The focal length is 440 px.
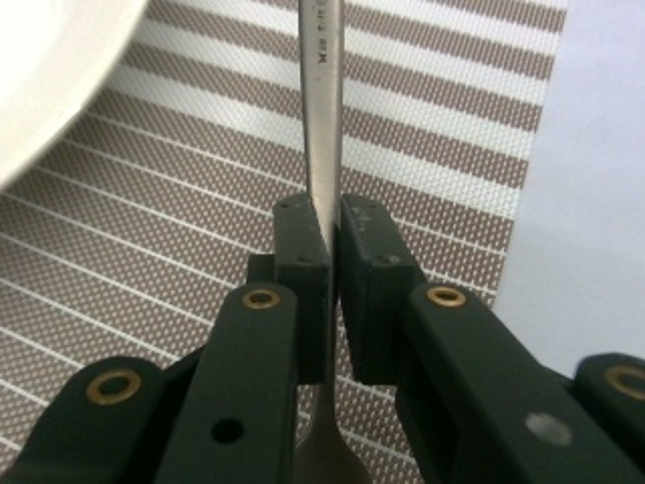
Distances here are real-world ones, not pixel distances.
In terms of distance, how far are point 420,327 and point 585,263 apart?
0.094 metres

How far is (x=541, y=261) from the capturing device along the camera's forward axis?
137mm

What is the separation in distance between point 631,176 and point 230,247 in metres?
0.130

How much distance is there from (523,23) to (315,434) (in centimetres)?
16.3

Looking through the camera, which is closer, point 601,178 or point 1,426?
point 1,426

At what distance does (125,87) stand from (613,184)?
0.554 feet

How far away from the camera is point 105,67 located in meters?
0.112

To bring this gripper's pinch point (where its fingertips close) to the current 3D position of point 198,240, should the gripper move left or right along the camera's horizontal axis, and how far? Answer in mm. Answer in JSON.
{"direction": "left", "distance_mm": 40}

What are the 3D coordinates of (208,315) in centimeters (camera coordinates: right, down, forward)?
(-3.4, 2.2, 12.8)

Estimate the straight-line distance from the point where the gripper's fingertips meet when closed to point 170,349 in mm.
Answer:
53

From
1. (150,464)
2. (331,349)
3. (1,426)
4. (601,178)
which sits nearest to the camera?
(150,464)

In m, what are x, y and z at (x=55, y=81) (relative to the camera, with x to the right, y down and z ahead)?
(-0.075, -0.045, 0.117)

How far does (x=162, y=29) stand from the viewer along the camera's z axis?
164 mm

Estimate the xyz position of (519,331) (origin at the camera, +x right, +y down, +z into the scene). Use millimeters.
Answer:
(56, 26, 129)

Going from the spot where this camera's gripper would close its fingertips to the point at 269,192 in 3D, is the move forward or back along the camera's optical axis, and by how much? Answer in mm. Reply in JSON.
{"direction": "forward", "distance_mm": 29}

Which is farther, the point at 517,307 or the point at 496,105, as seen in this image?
the point at 496,105

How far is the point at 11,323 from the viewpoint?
4.95 inches

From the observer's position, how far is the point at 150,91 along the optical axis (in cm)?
15.4

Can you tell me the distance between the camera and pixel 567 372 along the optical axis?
4.95 inches

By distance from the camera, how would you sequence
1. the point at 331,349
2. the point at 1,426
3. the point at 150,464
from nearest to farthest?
1. the point at 150,464
2. the point at 331,349
3. the point at 1,426

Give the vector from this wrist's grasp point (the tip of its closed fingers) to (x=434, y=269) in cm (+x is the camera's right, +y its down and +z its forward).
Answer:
(3.2, 0.2, 2.2)

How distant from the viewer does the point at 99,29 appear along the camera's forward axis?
12.2 cm

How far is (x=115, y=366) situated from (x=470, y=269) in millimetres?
105

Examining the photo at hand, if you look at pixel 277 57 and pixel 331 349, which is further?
pixel 277 57

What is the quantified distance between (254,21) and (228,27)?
1.0 centimetres

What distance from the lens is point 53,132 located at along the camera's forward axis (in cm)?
10.6

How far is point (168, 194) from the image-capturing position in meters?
0.141
